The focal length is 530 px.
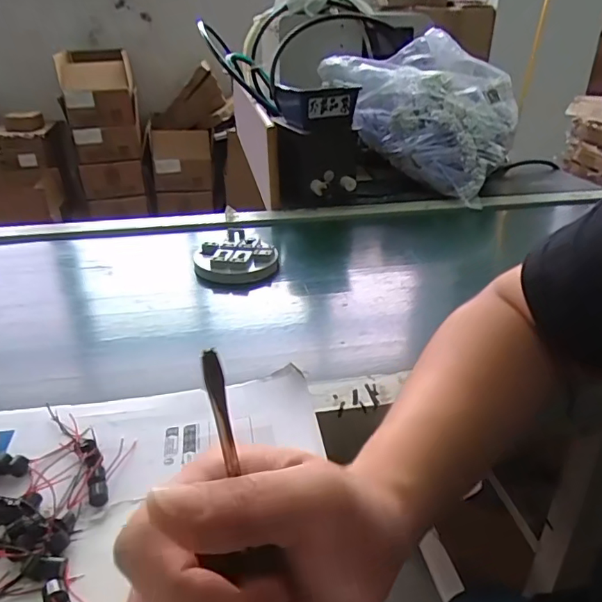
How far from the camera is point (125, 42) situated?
2.439 m

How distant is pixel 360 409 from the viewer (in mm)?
418

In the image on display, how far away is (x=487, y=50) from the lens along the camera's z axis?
2.392m

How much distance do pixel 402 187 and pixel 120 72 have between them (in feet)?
6.041

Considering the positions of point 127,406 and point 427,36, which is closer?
point 127,406

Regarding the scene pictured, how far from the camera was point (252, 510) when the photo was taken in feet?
0.517

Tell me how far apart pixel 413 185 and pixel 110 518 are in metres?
0.736

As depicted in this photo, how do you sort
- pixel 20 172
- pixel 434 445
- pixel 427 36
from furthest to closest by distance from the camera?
pixel 20 172 > pixel 427 36 > pixel 434 445

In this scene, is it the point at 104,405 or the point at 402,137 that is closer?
the point at 104,405

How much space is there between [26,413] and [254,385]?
0.584ft

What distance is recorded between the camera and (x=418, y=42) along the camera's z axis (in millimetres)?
1069

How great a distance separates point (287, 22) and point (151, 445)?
3.361 feet

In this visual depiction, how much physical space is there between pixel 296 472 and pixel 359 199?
72.9cm

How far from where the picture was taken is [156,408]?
1.361ft

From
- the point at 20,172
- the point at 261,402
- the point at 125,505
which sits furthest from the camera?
the point at 20,172

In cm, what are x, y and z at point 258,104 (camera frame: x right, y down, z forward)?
(-8.0, -37.4, 100.5)

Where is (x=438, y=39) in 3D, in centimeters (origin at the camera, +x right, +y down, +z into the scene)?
(26.2, -49.7, 100.6)

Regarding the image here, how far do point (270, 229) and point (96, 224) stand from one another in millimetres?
258

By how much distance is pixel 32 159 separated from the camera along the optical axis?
2.257 metres

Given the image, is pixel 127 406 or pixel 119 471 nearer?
pixel 119 471

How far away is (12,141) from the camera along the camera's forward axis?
2238 mm

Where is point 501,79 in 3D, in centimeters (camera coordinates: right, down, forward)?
(35.5, -39.2, 93.6)

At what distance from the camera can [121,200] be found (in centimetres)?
241.8
